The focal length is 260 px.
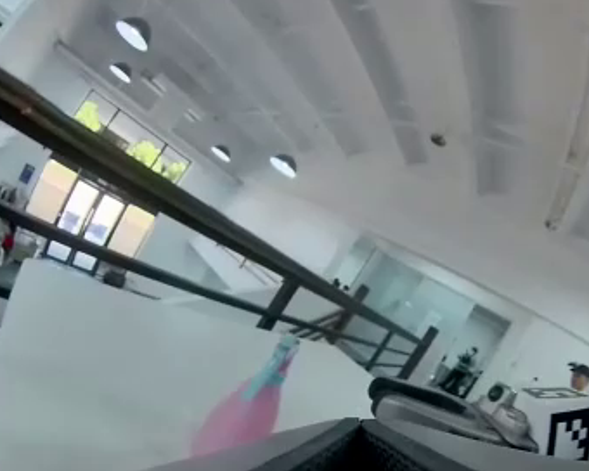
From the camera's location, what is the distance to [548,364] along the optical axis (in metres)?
2.300

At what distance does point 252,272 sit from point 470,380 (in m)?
5.620

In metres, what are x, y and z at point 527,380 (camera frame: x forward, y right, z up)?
(2.360, 3.227, -1.924)

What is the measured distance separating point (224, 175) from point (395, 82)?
19.143 ft

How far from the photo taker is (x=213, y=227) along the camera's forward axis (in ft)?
2.868

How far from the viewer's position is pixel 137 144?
6697 mm

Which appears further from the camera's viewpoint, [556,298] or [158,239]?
[158,239]

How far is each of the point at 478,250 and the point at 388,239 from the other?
5.417 feet

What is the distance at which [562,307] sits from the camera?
2518 millimetres

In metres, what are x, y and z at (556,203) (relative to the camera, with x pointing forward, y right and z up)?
(2.576, 3.542, 0.662)

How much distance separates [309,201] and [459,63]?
168.10 inches

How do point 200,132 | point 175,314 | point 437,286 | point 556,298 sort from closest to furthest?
point 175,314
point 556,298
point 437,286
point 200,132

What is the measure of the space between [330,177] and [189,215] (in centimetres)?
561.5

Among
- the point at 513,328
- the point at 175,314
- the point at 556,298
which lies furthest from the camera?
the point at 513,328

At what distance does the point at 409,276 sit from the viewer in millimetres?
5920

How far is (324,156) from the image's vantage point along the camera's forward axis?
6.546 metres

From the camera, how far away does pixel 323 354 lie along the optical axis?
1.108 metres

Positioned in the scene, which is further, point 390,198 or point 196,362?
point 390,198

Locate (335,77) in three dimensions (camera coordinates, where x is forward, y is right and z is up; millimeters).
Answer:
(4337, 593, 2761)

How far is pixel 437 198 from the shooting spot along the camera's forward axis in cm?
448.5

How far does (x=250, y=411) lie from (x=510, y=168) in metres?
4.586

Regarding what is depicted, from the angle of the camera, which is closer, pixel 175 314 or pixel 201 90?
pixel 175 314

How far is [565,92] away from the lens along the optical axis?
1736mm
